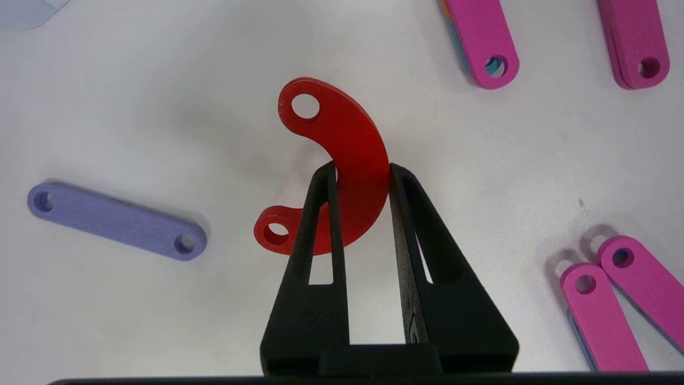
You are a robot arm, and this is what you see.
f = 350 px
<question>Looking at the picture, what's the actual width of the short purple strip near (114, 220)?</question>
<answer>I'd put it at 0.8 inches.</answer>
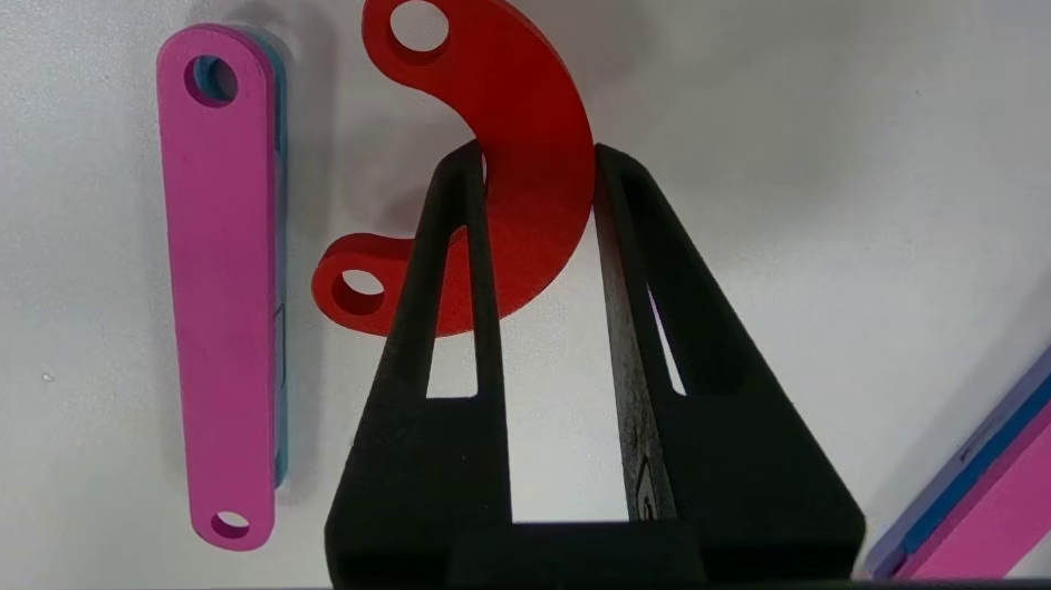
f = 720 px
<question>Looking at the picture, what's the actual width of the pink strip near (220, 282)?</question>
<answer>I'd put it at 0.8 inches.</answer>
